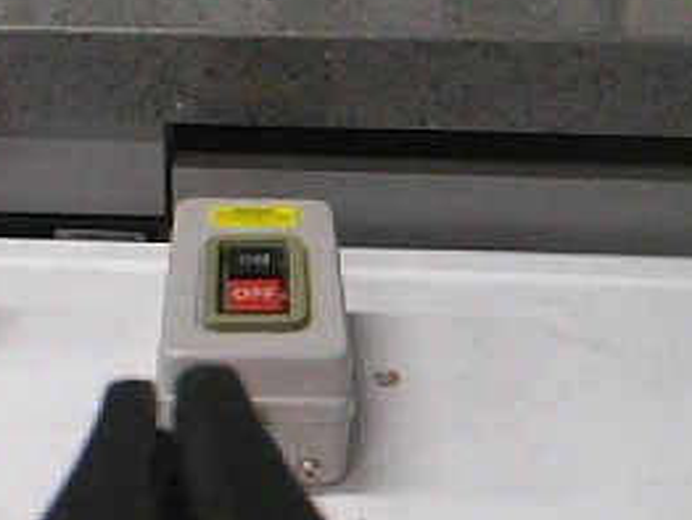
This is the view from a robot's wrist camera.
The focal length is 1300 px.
From the camera's point of view, is pixel (223, 98) more than 20cm away? Answer yes or no.

Yes.

How far is it from pixel (223, 98) over to pixel (632, 283)? Measure in cm. Roughly is fine. Answer in a sentence.

The straight-line distance between pixel (223, 98) and pixel (632, 283) is 17cm.

Quick one: depth of pixel (632, 283)? Measure in cm. Roughly is fine. Answer in a sentence.

The camera depth at pixel (632, 283) is 53cm.

is pixel (553, 30) closer than 40cm to the camera
Answer yes or no.

No.

distance from camera to pixel (616, 48)? Measure in cm. Roughly is fine. Answer in a sentence.

The depth of pixel (616, 48) is 49cm.

Need depth of pixel (130, 96) from the camera. Measure in cm. Roughly is fine. Answer in a sentence.

The camera is separated from pixel (130, 96) by 50cm.

Estimate the true distance between pixel (130, 96) and pixel (553, 30). Measure in cm. Roughly is fine. Answer in a sentence.

The distance of pixel (130, 96) from pixel (553, 30) is about 16cm.

